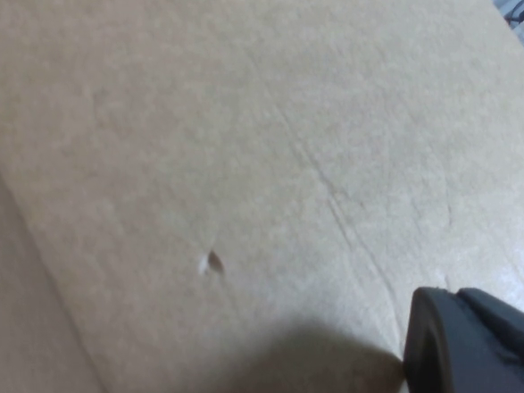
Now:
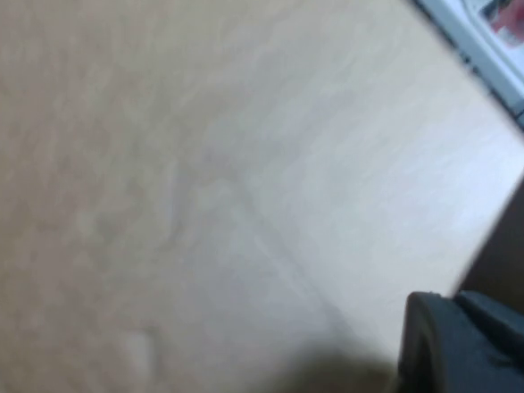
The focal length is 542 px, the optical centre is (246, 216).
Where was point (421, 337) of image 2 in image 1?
on the gripper
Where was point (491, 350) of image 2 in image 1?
on the gripper
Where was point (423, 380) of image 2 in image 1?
on the gripper
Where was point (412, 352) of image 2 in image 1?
on the gripper
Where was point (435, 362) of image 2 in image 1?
on the gripper
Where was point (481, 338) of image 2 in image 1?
on the gripper
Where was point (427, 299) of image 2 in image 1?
on the gripper
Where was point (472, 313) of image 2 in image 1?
on the gripper
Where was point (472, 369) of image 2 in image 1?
on the gripper
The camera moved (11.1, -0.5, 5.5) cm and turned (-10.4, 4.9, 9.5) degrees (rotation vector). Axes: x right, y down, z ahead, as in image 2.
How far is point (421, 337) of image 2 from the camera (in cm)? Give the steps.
In image 1: it moves with the camera, so can't triangulate
Depth by eye ≈ 10.3 cm
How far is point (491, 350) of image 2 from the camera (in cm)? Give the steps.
In image 1: it moves with the camera, so can't triangulate
Depth by eye ≈ 8.9 cm
